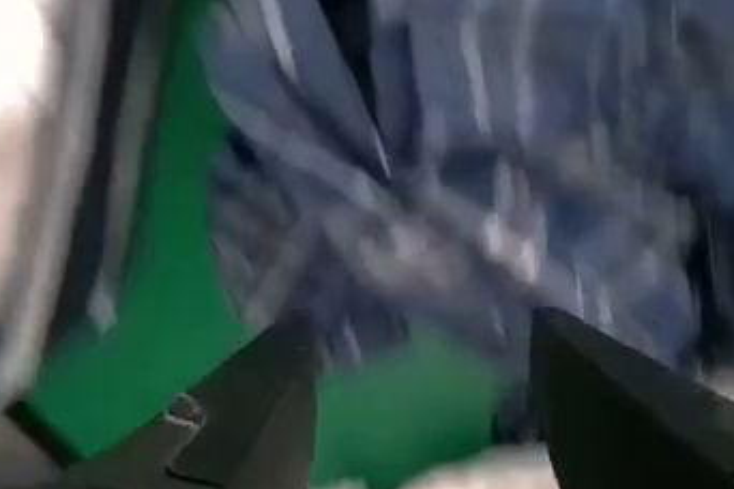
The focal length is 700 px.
> Is the part of the plaid shirt seen at (593,82) lost if only the right half of the frame is kept? Answer in JSON.
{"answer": "no"}
> To move the plaid shirt seen at (593,82) toward the middle of the image, do I slide it left or right? Answer in JSON.
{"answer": "left"}
